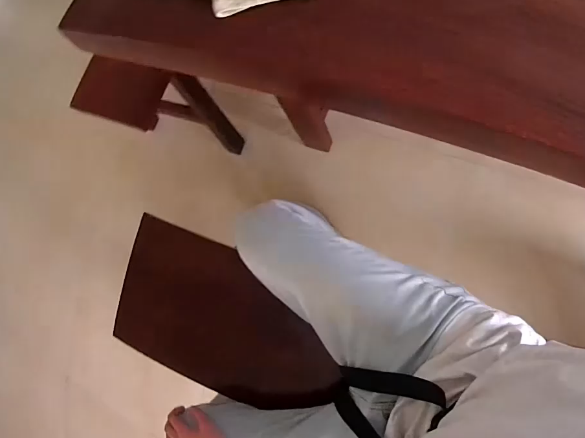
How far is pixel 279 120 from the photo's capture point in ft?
4.214

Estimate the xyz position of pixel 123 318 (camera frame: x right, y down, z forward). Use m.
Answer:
(-0.372, 0.210, 0.785)

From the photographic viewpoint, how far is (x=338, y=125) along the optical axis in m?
1.280

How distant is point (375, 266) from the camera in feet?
1.887

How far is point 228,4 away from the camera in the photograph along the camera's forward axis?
46.0 centimetres

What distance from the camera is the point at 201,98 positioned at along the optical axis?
1008 millimetres

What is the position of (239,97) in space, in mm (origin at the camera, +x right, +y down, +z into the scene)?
(-187, -387, 1258)

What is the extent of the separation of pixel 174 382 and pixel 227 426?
90.5 centimetres

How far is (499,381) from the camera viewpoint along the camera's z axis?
353 millimetres

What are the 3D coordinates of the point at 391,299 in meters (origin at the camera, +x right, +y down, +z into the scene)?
(0.135, 0.113, 0.536)

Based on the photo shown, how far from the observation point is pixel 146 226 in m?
0.789

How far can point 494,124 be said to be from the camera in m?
0.394

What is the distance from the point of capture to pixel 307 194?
1.217 m
